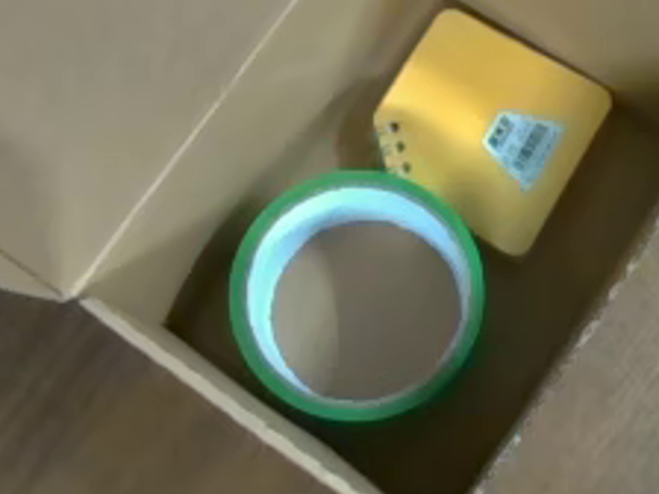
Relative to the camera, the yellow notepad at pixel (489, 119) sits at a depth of 38.0 cm.
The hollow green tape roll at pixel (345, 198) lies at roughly 34.8 cm from the camera.
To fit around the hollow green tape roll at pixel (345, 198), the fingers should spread 8.9 cm.
